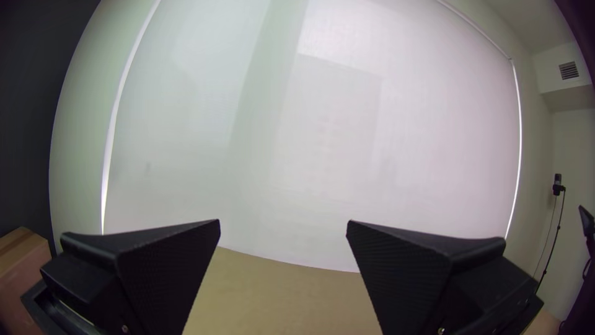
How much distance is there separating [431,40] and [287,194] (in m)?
0.823

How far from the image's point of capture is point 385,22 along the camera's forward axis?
58.2cm

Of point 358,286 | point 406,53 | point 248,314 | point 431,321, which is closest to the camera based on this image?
point 431,321

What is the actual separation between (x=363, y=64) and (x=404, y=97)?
17.1cm

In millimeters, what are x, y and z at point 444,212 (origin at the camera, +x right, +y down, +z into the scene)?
(570, 151, 596)

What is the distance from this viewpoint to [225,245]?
0.591 m

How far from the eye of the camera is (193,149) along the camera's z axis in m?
0.589

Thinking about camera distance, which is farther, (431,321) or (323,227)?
(323,227)

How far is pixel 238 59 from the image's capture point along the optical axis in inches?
23.08

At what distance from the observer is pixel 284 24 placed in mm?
584

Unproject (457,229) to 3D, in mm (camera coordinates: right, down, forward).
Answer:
(662, 226, 597)

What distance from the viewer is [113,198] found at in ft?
1.936

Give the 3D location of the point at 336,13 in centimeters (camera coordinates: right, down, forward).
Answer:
(18.4, -54.3, 58.2)

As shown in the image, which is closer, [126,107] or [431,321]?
[431,321]

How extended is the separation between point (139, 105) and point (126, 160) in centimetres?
19.2

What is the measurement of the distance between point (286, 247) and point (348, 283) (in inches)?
8.11

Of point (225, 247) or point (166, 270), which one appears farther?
point (225, 247)

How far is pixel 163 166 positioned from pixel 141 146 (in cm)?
11.6

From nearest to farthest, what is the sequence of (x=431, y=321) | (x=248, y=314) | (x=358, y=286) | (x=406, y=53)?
(x=431, y=321) < (x=248, y=314) < (x=358, y=286) < (x=406, y=53)

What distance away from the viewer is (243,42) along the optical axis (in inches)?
23.04

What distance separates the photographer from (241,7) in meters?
0.581

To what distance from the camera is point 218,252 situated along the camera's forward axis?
54.8 cm

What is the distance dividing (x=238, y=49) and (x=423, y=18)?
765mm
